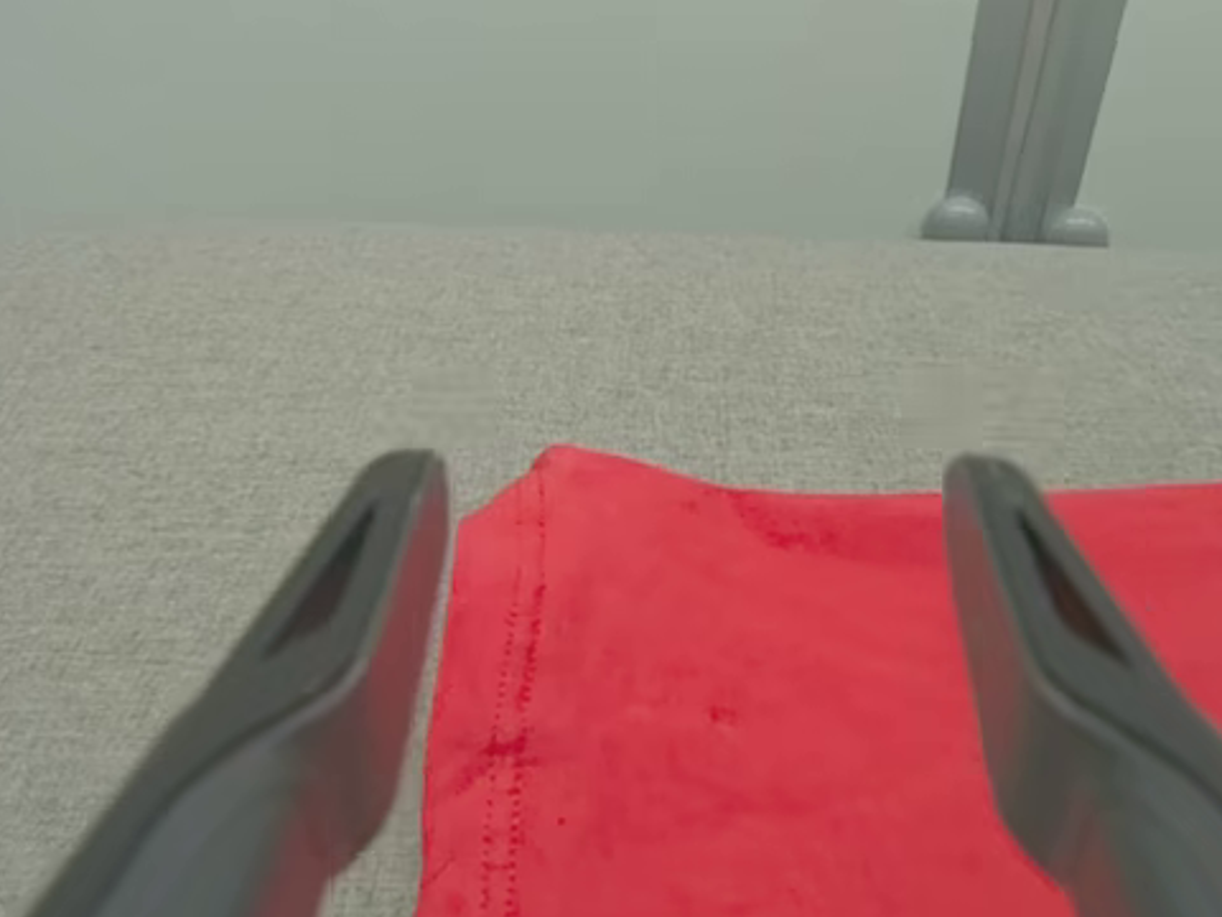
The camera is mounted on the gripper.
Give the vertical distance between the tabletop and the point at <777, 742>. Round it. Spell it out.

zero centimetres

